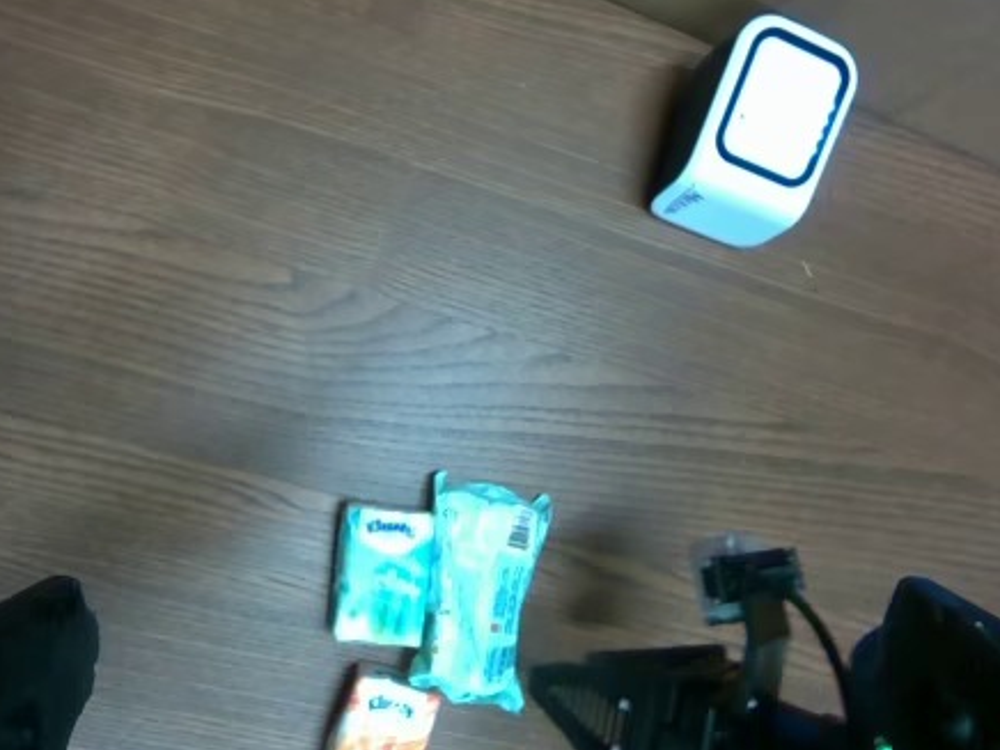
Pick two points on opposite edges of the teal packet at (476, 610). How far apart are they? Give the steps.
Actual size ≈ 12.5 cm
Edges: (463, 702), (494, 484)
Size in pixels = √((494 - 463)² + (702 - 484)²) = 220 px
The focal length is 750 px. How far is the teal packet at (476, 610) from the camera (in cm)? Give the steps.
Distance = focal length · actual size / size in pixels = 750 · 12.5 / 220 = 42.6 cm
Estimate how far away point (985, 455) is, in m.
0.572
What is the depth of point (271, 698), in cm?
42.3
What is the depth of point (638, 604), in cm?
48.7
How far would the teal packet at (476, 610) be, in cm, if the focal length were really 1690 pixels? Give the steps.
Distance = focal length · actual size / size in pixels = 1690 · 12.5 / 220 = 96.0 cm
